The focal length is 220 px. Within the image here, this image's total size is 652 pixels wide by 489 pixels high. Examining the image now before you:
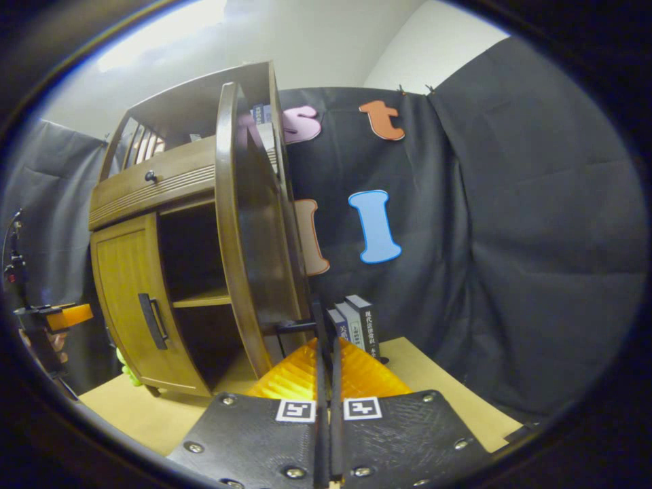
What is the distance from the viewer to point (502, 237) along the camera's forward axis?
0.61 meters

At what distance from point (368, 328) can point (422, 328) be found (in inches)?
16.47

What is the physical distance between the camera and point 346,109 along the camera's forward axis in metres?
0.84

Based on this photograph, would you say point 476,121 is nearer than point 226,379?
No

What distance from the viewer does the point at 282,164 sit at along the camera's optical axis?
389mm

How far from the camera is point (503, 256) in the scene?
0.62 meters

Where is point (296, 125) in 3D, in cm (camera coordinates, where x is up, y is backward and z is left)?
(57.9, -79.9, 12.6)

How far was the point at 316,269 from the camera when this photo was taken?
0.78 meters

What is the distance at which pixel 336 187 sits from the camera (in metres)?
0.80

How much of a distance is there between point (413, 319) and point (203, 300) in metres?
0.75

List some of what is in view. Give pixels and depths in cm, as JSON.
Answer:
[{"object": "light wooden table", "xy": [433, 370], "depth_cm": 45.9}]

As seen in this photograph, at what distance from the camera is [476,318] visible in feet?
2.50

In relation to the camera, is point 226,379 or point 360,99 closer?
point 226,379

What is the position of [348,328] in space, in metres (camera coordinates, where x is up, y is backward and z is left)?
(-0.240, -0.510, -0.058)

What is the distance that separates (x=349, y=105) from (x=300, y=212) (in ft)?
2.17

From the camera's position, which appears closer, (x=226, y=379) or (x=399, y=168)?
(x=226, y=379)

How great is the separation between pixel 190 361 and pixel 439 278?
87.1 cm

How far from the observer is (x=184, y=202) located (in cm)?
36.2
